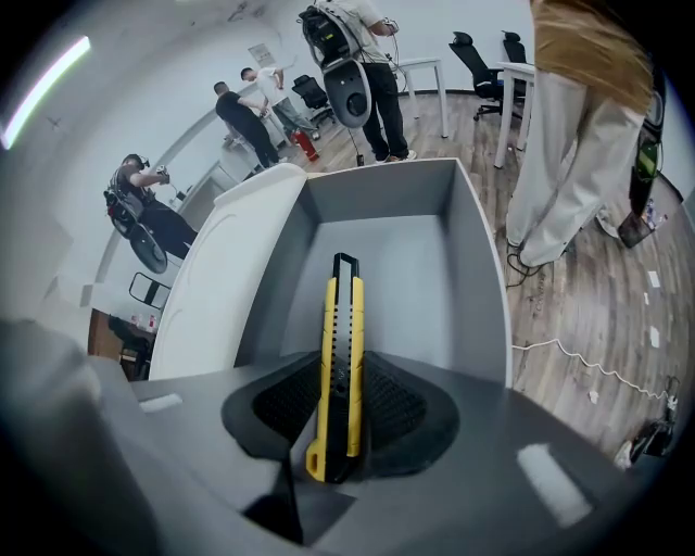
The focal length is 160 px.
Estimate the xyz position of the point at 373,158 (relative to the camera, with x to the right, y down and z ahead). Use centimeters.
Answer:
(24.9, -106.0, 132.6)

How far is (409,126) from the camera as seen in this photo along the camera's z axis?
4.460 feet

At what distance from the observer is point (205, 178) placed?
55.87 inches

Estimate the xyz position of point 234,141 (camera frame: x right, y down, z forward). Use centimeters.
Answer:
(-176.4, -206.4, 186.3)

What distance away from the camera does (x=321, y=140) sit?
6.610ft

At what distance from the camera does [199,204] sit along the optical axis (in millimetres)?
2006

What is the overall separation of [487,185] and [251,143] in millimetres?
2750

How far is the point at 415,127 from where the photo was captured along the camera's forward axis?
131.8 centimetres

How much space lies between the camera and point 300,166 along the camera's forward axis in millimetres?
1844

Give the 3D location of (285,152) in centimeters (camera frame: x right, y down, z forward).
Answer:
(-104.6, -206.3, 235.2)

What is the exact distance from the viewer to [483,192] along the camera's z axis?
77.9 cm

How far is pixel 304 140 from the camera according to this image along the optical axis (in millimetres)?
1533

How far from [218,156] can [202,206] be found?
0.86 m

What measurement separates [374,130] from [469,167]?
746 mm

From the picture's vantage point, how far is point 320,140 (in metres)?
2.03

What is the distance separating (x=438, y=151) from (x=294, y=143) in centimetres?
242.4
